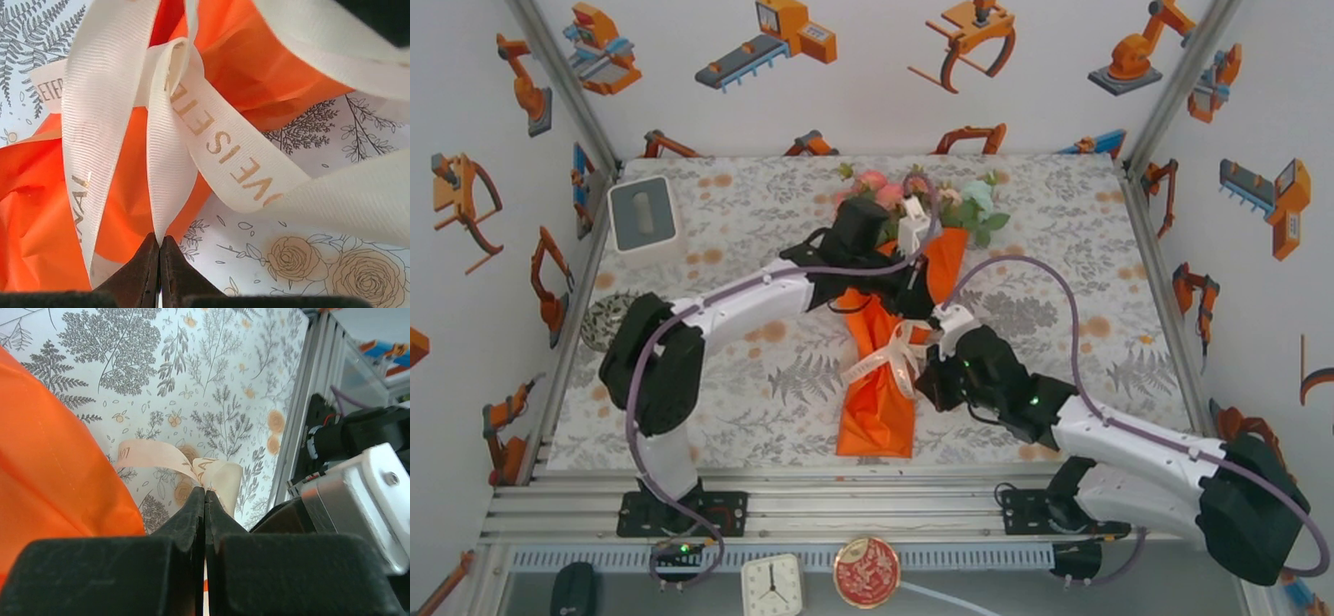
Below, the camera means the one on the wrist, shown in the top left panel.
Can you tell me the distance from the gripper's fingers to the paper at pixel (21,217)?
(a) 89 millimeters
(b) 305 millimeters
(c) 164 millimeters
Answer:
(a)
